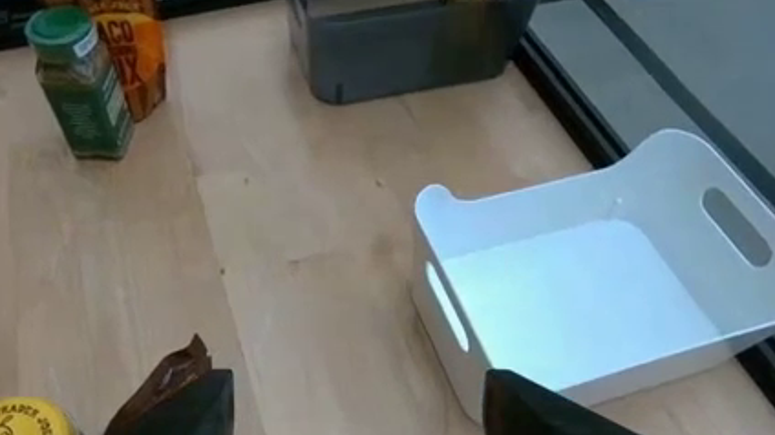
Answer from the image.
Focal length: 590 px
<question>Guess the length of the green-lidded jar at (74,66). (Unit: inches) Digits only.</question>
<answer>4.3</answer>
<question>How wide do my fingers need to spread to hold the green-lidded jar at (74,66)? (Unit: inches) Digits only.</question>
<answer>1.9</answer>
